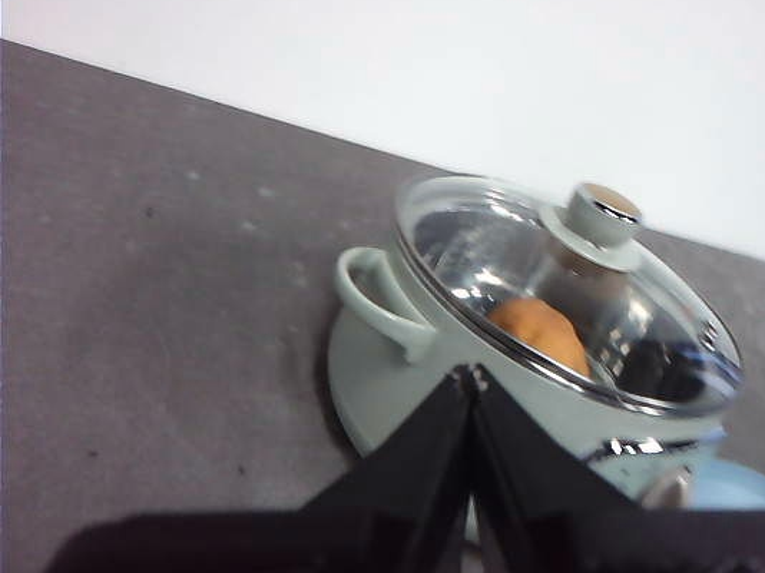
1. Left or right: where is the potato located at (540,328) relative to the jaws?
Right.
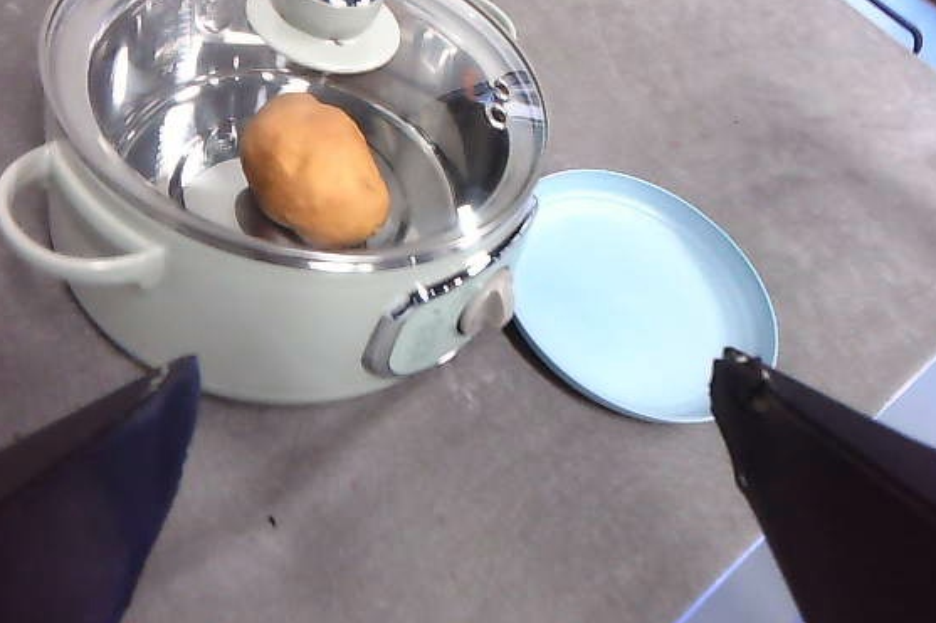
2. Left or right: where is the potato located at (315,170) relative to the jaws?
Left.
